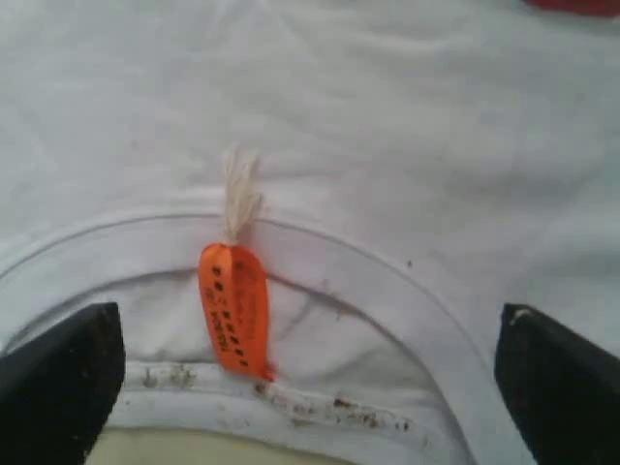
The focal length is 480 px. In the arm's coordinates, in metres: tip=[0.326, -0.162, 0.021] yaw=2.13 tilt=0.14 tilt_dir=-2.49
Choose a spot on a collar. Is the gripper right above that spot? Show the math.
Collar: at (320, 263)
Spot straight below the gripper: (314, 286)
Error right in the image ≈ 0.001 m
Error up in the image ≈ 0.008 m
Image right, in the arm's axes = (cos(yaw), sin(yaw)) = (cos(2.13), sin(2.13)) = (-0.531, 0.848)
Image up, in the arm's axes = (-sin(yaw), cos(yaw)) = (-0.848, -0.531)
Move = error right · image right + error up · image up = 0.001 · (-0.531, 0.848) + 0.008 · (-0.848, -0.531) = (-0.007, -0.003) m
Target = tip + move = (0.326, -0.162) + (-0.007, -0.003) = (0.319, -0.165) m
Length of the move = √((-0.007)² + (-0.003)²) = 0.008 m
Lined up (within 0.02 m)? 0.008 < 0.02, so yes
